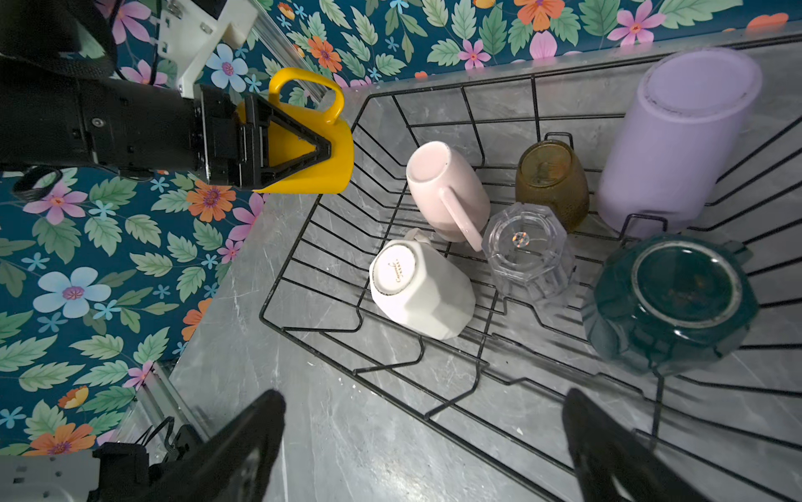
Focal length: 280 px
Input: Project the fingertip-to-pale pink mug near <449, 195> vector onto the approach axis: how long is it?
Output: About 21.4 cm
Input: my fingertips and the yellow mug near <327, 176>, less than 30 cm apart?
Output: Yes
Input: How far do the fingertips need to slide left or right to match up with the white mug near <421, 291>?
Output: Right by 0.4 cm
Input: Distance the end effector must still advance to draw even with the lilac tumbler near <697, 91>?
Output: About 13.3 cm
Input: From the wrist camera, does the pale pink mug near <449, 195> show up left or right of the gripper?
Output: Right
Input: What's the approach-axis offset to the white mug near <421, 291> from the fingertips?
Output: About 13.6 cm
Input: How far sideways must you move the gripper to be aligned with the teal mug near <669, 309>?
Output: Right by 13.8 cm
